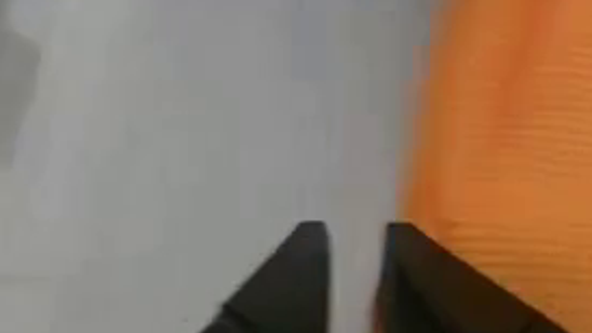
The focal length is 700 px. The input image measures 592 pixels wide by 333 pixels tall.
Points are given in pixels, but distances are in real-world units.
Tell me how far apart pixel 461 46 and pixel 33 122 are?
0.401 ft

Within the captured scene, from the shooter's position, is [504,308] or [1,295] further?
[1,295]

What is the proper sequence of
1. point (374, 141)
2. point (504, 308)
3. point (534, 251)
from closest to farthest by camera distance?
point (504, 308) < point (534, 251) < point (374, 141)

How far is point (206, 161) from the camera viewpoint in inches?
6.72

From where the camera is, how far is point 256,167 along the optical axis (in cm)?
16.5

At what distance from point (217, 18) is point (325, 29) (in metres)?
0.032

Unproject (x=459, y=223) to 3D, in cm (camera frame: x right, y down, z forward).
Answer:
(2.8, 1.0, 12.2)

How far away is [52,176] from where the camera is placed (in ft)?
0.611

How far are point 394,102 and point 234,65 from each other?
44mm

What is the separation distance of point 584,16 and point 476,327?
3.10 inches

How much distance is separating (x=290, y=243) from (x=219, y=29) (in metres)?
0.100

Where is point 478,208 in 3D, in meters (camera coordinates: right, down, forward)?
(0.031, 0.007, 0.121)

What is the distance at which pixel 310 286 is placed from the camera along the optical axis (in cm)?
8.2

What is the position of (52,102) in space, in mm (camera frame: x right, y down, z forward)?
(-68, -18, 196)

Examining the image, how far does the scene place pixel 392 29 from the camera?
0.165 meters

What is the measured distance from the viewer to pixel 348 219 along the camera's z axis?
152 mm

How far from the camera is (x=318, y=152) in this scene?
160 mm

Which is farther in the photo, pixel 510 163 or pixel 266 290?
pixel 510 163

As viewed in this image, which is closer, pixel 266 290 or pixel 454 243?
pixel 266 290

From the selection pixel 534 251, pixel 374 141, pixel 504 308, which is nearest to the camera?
pixel 504 308

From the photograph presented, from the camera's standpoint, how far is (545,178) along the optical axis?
0.393ft

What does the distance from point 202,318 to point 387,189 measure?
5.0cm

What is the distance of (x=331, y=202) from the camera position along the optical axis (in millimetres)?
155
